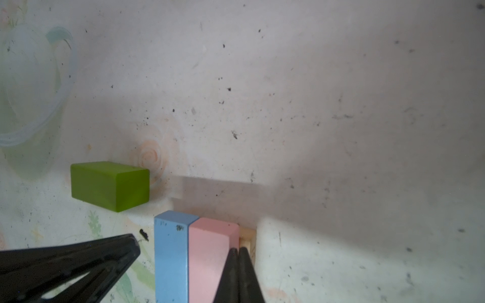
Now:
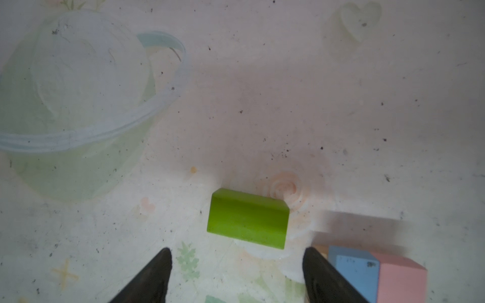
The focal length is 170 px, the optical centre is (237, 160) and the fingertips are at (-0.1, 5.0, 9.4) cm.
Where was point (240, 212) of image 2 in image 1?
[87, 179]
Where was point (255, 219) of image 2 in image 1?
[96, 184]
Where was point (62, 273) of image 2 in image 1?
[35, 233]
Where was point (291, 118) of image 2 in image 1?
[147, 84]
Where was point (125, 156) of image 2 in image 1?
[52, 141]
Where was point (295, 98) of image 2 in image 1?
[148, 61]
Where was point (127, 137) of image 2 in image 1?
[51, 125]
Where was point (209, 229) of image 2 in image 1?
[73, 195]
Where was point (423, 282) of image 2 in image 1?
[227, 249]
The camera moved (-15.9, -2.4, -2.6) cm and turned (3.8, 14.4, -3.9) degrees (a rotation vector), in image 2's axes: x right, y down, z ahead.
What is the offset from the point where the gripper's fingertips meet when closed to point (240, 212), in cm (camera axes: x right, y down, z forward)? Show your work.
Match in image 1: (87, 179)
Lens distortion: small
Corrected for the turn = (87, 179) rotated by (-3.8, -14.4, 3.9) degrees = (-18, 183)
Disparity in x = -18 - 240 = -258 px
Pixels from centre = -18 - 237 = -255 px
Depth = (focal length * move right - pixels from centre * move ahead) / disparity = (170 * (-15.9) - (-255) * (-2.6)) / (-258) = (-2703 - 663) / (-258) = -3366 / (-258) = 13.0 cm
Right of the camera ~ 0.2 cm
Down from the camera ~ 3.7 cm
Offset = (right, down, depth) - fingertips = (0.2, 3.7, 13.0) - (-0.1, 5.0, 9.4) = (0.3, -1.3, 3.6) cm
Would closing now pinch that exact spot? no
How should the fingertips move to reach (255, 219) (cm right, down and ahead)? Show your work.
Match in image 1: (96, 184)
Lens distortion: small
Corrected for the turn = (96, 184) rotated by (-3.8, -14.4, 3.9) degrees = (-3, 191)
Disparity in x = -3 - 255 = -258 px
Pixels from centre = -3 - 237 = -240 px
Depth = (focal length * move right - pixels from centre * move ahead) / disparity = (170 * (-15.9) - (-240) * (-2.6)) / (-258) = (-2703 - 624) / (-258) = -3327 / (-258) = 12.9 cm
Right of the camera ~ 1.4 cm
Down from the camera ~ 4.2 cm
Offset = (right, down, depth) - fingertips = (1.4, 4.2, 12.9) - (-0.1, 5.0, 9.4) = (1.5, -0.8, 3.5) cm
Would closing now pinch that exact spot? no
